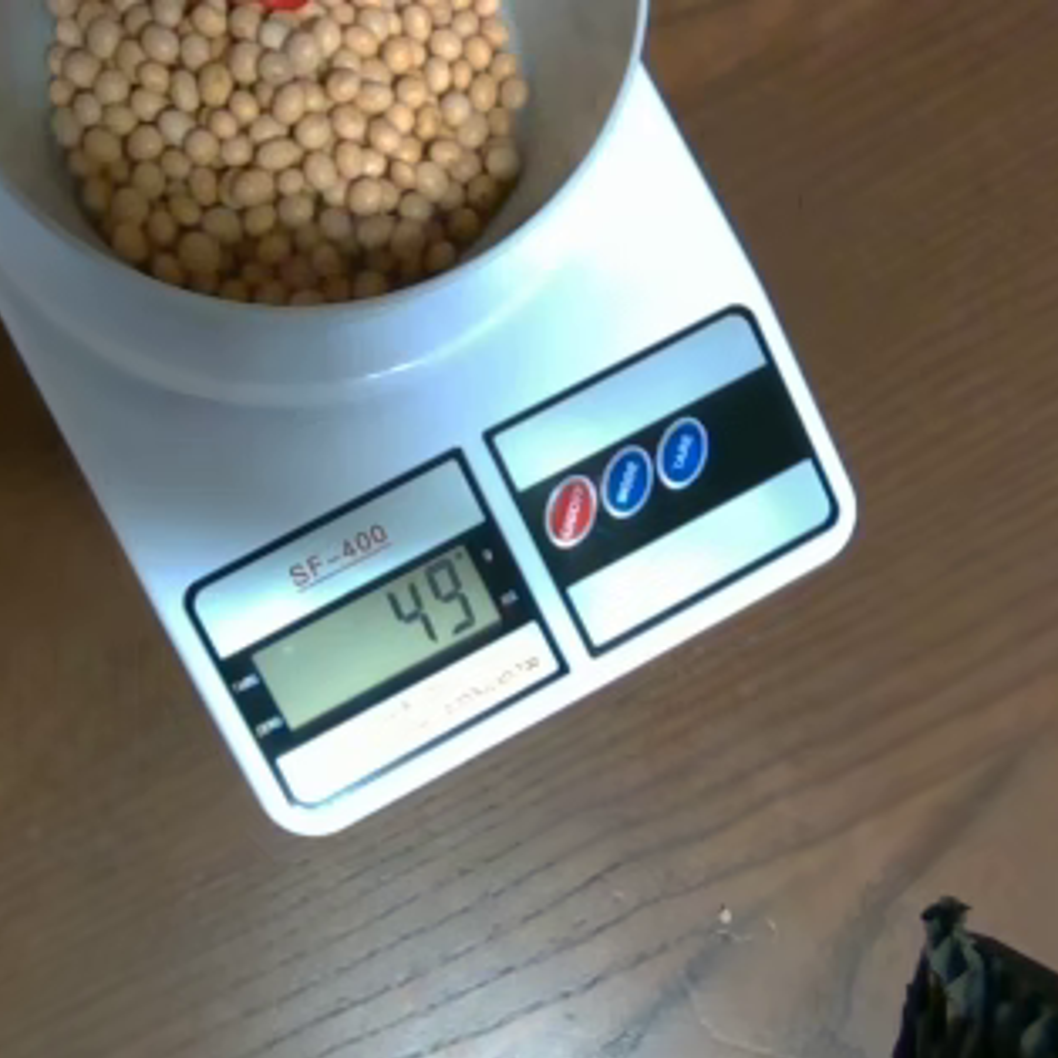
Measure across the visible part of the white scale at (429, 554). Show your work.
Physical size ≈ 15.0 cm
Edges: (122, 540), (725, 225)
Size in pixels = √((725 − 122)² + (540 − 225)²) = 680 px
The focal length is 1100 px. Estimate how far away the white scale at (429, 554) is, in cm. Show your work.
Depth = focal length × physical size ÷ size in pixels = 1100 × 15.0 ÷ 680 = 24.3 cm
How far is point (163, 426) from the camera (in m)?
0.230
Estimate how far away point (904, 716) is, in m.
0.265
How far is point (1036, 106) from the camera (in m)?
0.277
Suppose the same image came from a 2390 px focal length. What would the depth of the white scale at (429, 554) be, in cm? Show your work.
Depth = focal length × physical size ÷ size in pixels = 2390 × 15.0 ÷ 680 = 52.7 cm
